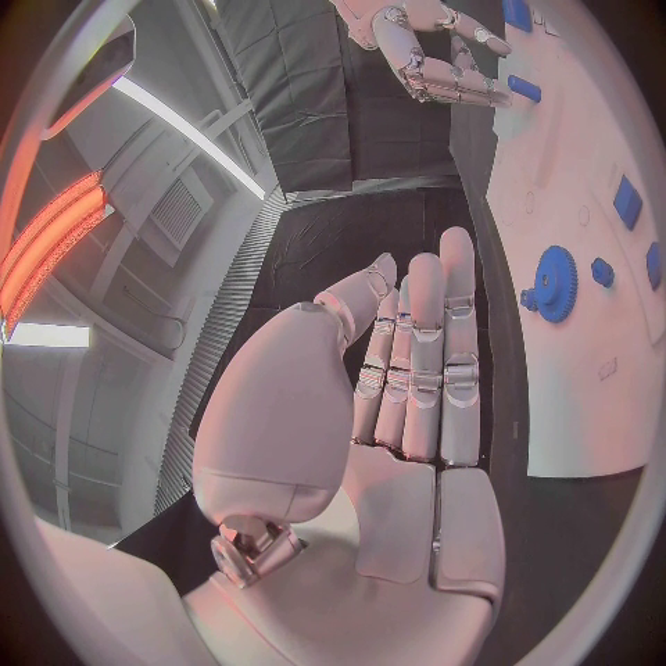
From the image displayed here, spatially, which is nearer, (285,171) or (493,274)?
(493,274)

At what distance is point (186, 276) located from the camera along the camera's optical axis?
4.781 feet

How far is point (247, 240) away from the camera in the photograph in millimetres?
1424

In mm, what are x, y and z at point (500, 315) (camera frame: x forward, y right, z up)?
(235, 263, 24)

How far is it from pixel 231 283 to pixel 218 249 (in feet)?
1.742

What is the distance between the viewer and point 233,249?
56.93 inches

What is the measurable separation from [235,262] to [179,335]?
2.184ft

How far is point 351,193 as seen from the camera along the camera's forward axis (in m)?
1.161

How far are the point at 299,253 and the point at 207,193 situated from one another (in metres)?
1.520

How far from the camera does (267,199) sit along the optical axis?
1625 millimetres

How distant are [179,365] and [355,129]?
67.17 inches

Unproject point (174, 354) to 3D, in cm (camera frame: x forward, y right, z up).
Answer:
(117.8, -128.9, -12.9)

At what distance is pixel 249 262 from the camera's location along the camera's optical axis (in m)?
1.276

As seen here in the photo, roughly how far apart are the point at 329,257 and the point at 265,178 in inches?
66.96

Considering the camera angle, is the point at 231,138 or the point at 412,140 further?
the point at 231,138

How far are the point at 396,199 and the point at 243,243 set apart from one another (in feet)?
4.039

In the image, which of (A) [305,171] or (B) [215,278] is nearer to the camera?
(A) [305,171]

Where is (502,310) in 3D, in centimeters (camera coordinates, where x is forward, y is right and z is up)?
(22.6, 26.0, 3.0)

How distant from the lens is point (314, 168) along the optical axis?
1.060 meters

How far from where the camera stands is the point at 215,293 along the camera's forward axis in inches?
50.58

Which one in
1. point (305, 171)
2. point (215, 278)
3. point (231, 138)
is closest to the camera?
point (305, 171)

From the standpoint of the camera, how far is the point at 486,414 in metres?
0.498

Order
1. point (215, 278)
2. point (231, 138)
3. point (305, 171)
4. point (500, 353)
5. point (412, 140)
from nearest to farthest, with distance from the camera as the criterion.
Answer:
point (500, 353) → point (412, 140) → point (305, 171) → point (215, 278) → point (231, 138)
